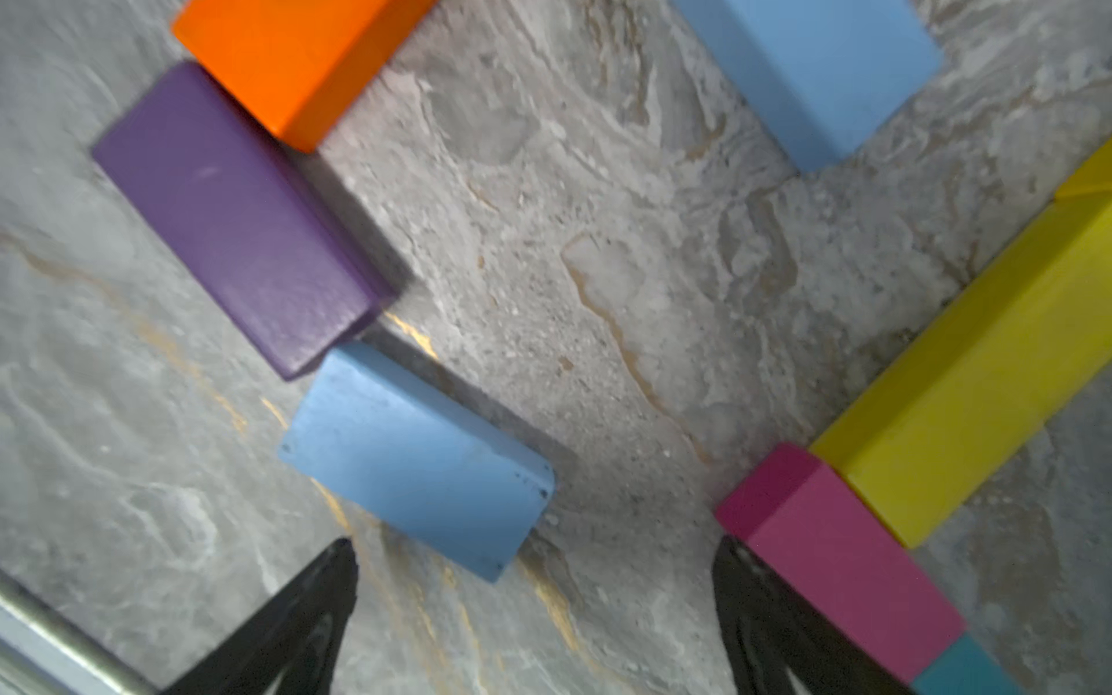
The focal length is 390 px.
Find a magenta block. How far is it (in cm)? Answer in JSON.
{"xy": [797, 515], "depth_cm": 9.6}
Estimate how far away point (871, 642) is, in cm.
10.1
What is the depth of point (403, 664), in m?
0.113
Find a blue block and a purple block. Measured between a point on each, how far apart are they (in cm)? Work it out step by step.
Blue block: pixel (391, 445), depth ≈ 9.1 cm
Purple block: pixel (198, 167), depth ≈ 8.2 cm
Offset across the image ≈ 6.8 cm
Depth offset = 9.1 − 8.2 = 0.9 cm
Straight-line distance = √(offset across the image² + depth offset²) = √(6.8² + 0.9²) = 6.9 cm
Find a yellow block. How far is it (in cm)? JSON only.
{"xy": [951, 428], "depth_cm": 9.5}
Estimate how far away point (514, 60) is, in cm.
9.7
